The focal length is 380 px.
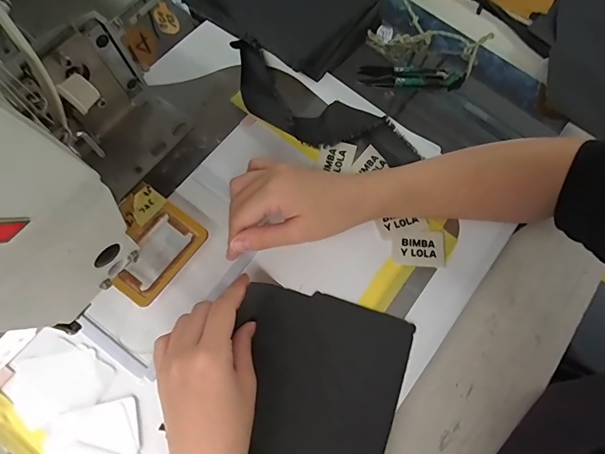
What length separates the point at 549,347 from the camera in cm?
35.1

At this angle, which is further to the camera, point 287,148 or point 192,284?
point 287,148

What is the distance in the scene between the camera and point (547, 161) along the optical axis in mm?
306

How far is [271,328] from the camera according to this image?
33.6 cm

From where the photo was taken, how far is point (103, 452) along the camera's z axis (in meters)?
0.307

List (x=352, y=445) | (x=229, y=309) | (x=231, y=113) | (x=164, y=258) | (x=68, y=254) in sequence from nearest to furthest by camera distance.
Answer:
(x=68, y=254) → (x=229, y=309) → (x=352, y=445) → (x=164, y=258) → (x=231, y=113)

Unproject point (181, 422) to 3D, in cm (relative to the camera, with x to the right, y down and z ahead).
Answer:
(-7.8, 12.8, 25.7)

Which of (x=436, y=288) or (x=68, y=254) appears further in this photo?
(x=436, y=288)

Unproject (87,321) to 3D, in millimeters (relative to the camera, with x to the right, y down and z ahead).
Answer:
(-180, 80, 338)

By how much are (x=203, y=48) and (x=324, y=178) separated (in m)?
0.213

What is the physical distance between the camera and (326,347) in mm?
335

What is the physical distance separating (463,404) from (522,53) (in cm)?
40.3

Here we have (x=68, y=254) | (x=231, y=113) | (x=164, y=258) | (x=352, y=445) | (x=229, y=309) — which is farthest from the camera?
(x=231, y=113)

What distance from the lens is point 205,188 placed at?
37.0 cm

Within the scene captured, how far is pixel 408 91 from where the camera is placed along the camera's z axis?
397mm

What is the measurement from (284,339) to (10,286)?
8.04 inches

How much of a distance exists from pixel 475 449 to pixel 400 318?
13.1cm

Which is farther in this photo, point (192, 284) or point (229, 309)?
point (192, 284)

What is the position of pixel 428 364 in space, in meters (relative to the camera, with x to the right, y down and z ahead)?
(0.117, 0.126, 0.344)

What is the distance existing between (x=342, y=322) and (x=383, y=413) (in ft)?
0.272

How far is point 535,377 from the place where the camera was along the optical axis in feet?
1.129

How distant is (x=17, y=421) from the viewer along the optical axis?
317 mm

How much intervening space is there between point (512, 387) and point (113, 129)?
42.8 cm
